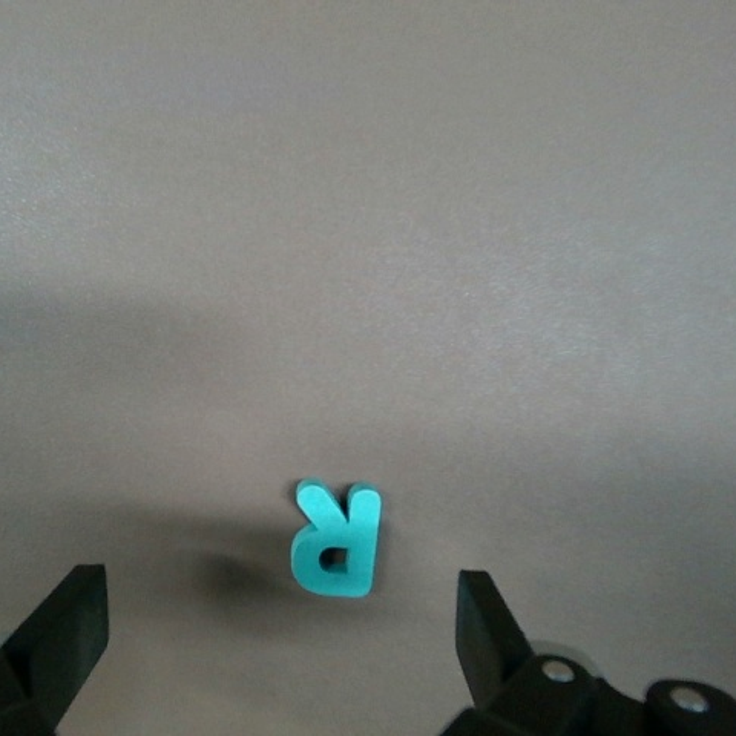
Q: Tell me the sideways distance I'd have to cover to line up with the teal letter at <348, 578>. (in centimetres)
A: right by 1.9 cm
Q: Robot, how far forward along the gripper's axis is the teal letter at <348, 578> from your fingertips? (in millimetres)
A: 14 mm
